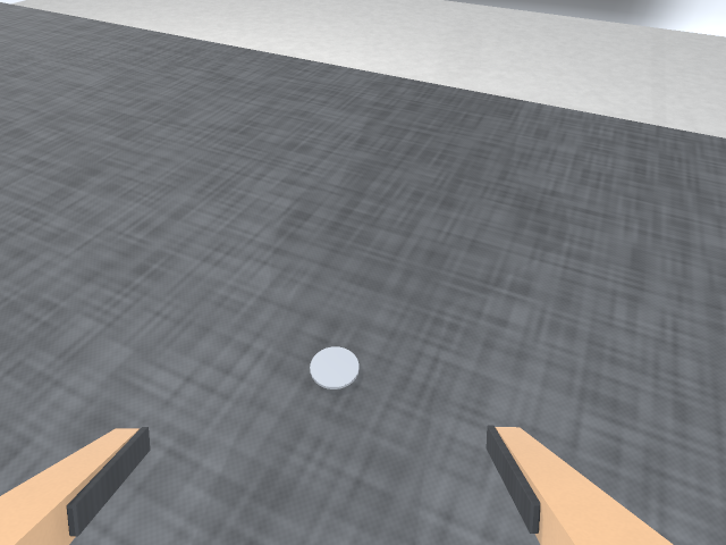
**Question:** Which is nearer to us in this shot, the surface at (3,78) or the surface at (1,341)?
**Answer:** the surface at (1,341)

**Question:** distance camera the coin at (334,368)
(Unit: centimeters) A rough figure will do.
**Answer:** approx. 22 centimetres

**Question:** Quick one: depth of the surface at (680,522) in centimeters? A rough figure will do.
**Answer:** approx. 17 centimetres

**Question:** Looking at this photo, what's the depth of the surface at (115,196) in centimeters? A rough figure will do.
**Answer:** approx. 32 centimetres

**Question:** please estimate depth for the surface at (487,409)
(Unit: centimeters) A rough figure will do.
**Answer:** approx. 21 centimetres

